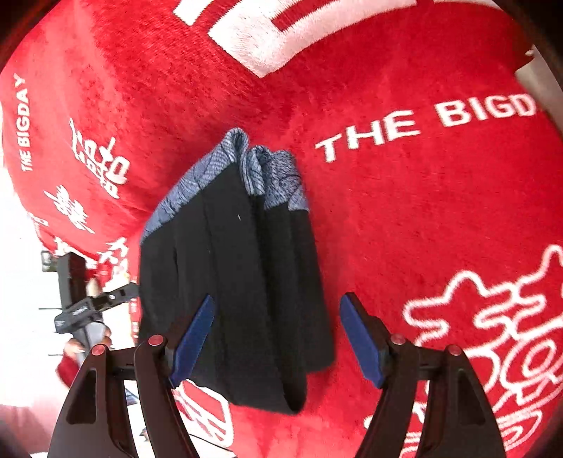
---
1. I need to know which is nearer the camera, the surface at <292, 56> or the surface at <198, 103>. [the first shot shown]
surface at <292, 56>
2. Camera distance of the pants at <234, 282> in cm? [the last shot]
12.9
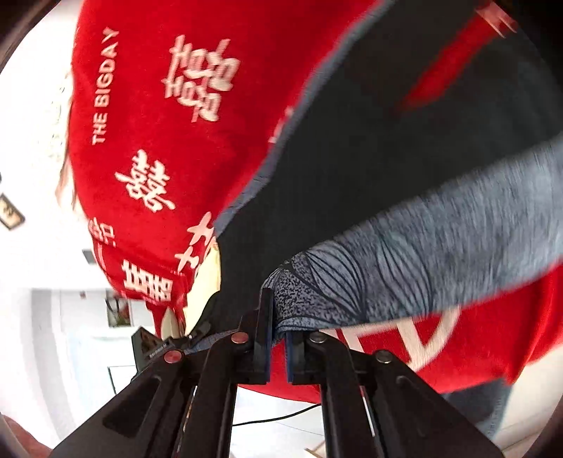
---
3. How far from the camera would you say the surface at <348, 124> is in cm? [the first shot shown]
16.1
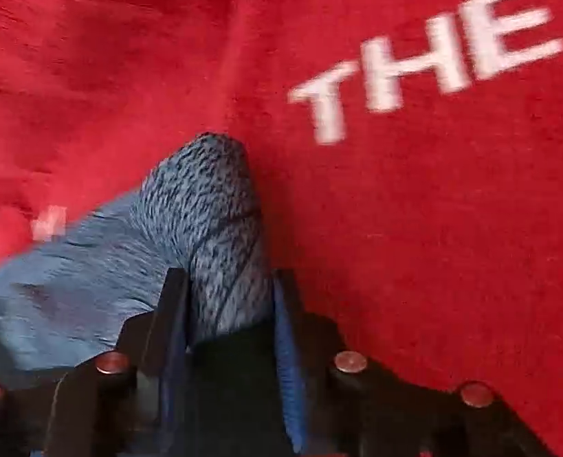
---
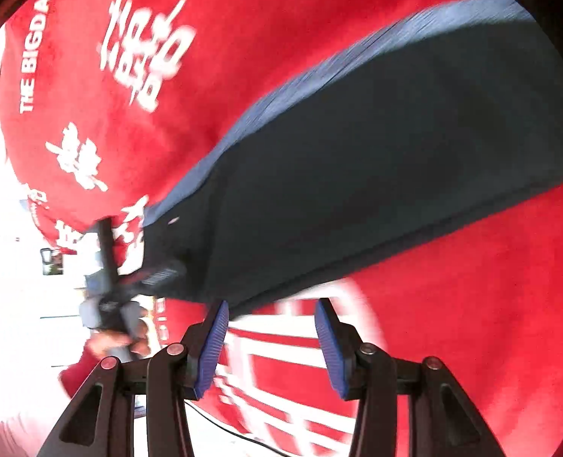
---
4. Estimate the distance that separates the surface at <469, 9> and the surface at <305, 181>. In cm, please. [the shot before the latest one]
7.9
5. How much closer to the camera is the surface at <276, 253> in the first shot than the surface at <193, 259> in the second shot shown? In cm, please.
69.2
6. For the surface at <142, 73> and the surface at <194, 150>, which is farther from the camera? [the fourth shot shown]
surface at <194, 150>
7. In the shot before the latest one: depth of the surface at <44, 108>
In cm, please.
20.1
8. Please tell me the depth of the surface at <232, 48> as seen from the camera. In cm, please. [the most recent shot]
19.8
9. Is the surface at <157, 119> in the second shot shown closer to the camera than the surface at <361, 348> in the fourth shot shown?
Nope.
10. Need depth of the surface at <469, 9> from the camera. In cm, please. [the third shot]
10.4
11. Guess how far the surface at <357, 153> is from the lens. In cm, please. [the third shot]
13.2
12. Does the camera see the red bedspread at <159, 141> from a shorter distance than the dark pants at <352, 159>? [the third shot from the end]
Nope.
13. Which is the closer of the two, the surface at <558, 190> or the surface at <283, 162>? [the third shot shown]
surface at <558, 190>
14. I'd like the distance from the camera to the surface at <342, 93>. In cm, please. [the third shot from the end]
20.5
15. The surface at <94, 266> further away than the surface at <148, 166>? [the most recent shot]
Nope.
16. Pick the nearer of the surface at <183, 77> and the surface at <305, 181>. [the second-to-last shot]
surface at <305, 181>
